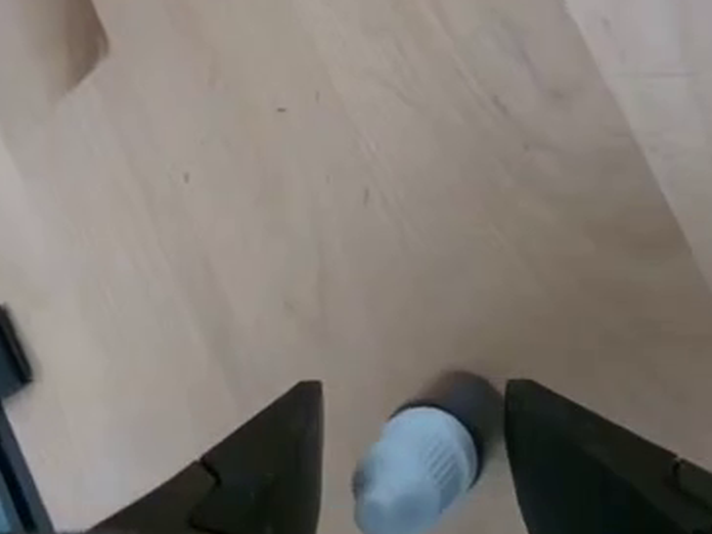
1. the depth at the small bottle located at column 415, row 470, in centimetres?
9.3
